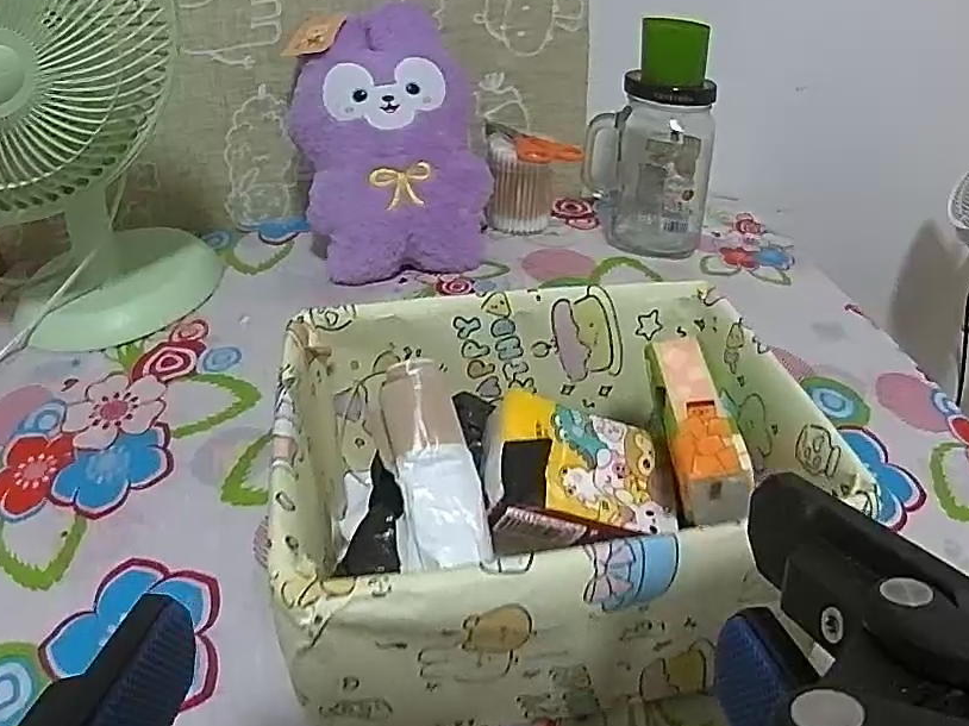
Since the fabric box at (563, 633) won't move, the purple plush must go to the right in the image to meet it.
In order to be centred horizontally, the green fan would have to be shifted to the right.
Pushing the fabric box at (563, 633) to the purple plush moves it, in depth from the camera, farther
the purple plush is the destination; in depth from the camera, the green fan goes farther
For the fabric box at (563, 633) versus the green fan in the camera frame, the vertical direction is down.
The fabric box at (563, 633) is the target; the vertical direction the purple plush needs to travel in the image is down.
